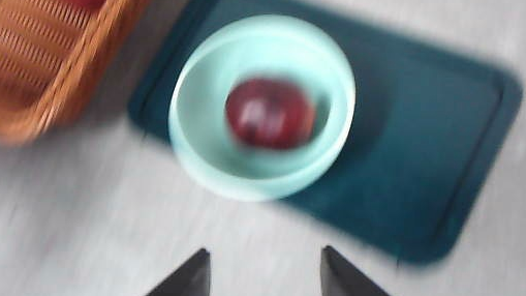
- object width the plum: 6.0 cm.
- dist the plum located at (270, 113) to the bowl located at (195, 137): 5.9 cm.
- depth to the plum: 29.5 cm.
